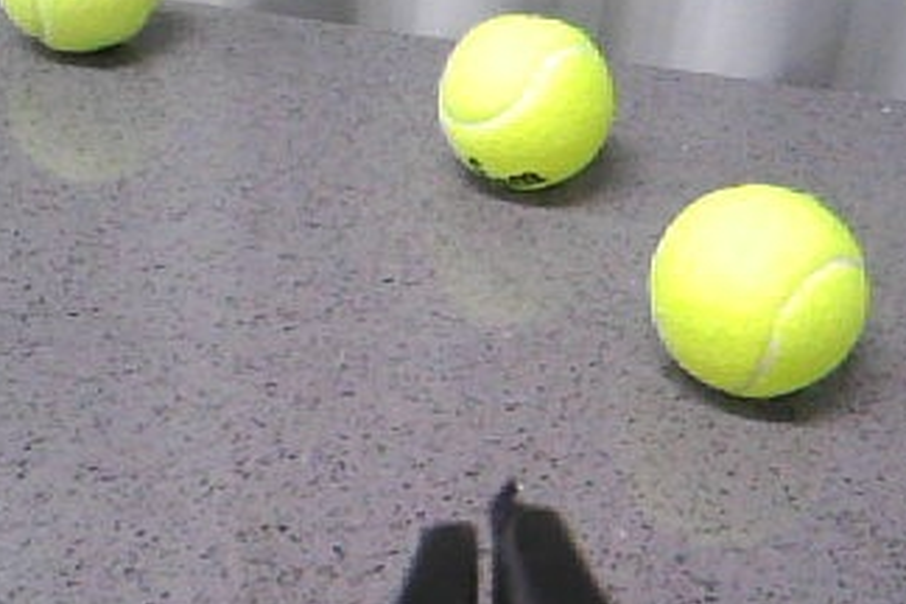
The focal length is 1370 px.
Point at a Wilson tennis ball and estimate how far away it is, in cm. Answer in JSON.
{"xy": [524, 79], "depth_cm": 50.4}
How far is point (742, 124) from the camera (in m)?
0.61
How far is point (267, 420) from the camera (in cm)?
40.7
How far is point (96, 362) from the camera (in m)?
0.42
